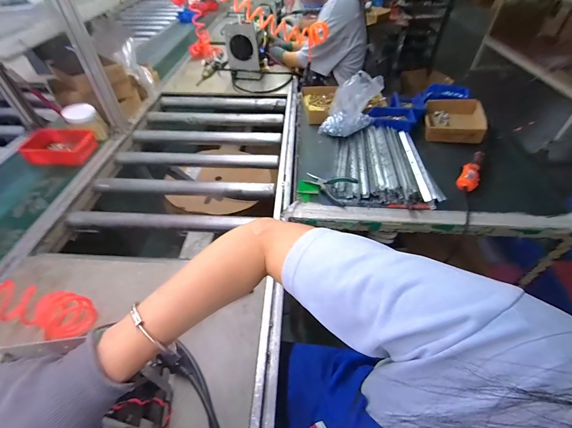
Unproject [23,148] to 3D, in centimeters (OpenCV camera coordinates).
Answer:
(-84.5, -21.2, 90.4)

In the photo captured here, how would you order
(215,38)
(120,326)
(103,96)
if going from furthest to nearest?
(215,38), (103,96), (120,326)

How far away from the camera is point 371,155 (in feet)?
2.85

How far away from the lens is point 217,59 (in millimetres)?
1509

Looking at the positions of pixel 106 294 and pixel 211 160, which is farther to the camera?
pixel 211 160

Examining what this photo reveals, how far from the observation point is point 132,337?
25.2 cm

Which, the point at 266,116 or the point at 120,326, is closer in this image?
the point at 120,326

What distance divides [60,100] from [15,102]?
6.05 inches

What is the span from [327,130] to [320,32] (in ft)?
1.46

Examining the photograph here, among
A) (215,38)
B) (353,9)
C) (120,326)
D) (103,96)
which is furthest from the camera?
(215,38)

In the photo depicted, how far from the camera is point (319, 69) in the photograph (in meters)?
1.38

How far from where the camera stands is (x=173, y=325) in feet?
0.88

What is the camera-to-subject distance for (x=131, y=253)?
1379mm

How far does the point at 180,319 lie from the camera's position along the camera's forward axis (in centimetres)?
27.3

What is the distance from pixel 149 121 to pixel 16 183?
0.51 metres

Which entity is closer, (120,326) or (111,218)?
(120,326)

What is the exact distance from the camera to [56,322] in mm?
526

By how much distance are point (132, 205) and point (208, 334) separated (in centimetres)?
102.3

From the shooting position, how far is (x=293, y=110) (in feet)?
3.89

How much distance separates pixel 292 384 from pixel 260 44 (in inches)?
56.25

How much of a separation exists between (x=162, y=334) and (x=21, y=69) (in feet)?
5.99

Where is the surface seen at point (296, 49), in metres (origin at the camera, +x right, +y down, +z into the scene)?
(0.057, -0.895, 1.522)

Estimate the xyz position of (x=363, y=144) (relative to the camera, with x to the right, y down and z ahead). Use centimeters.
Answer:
(25.3, -22.8, 91.6)
